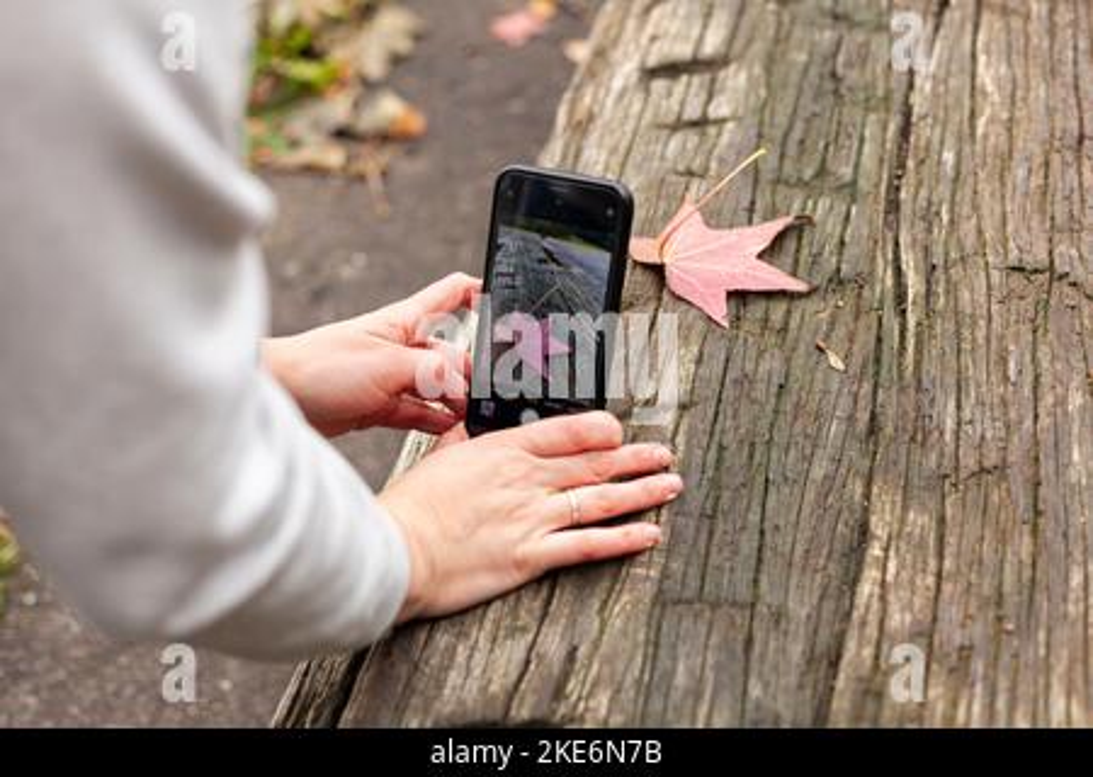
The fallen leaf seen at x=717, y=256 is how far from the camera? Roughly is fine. about 126 centimeters
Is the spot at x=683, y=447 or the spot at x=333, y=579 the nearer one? the spot at x=333, y=579
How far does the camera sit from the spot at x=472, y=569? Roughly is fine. about 108 centimeters
